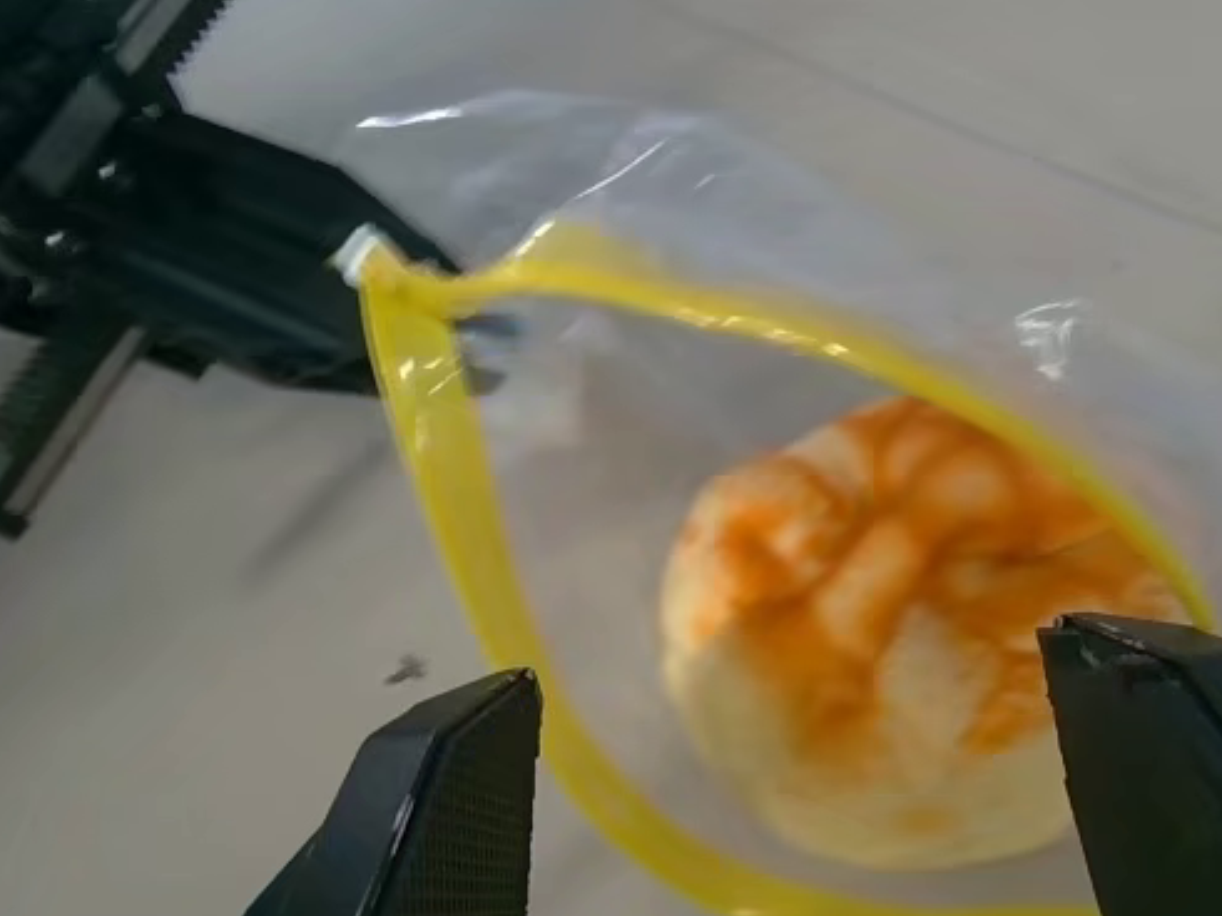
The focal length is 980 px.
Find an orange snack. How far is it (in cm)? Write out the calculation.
Pixel: (867, 581)
Edges: (785, 836), (1001, 444)
Apparent size = √((1001 − 785)² + (836 − 444)²) = 448 px
True size ≈ 6.8 cm
Distance = focal length × true size / apparent size = 980 × 6.8 / 448 = 14.9 cm
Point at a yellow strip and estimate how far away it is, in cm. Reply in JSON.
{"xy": [406, 302], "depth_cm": 13.3}
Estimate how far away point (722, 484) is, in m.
0.158
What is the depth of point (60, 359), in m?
0.148
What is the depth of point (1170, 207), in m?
0.226
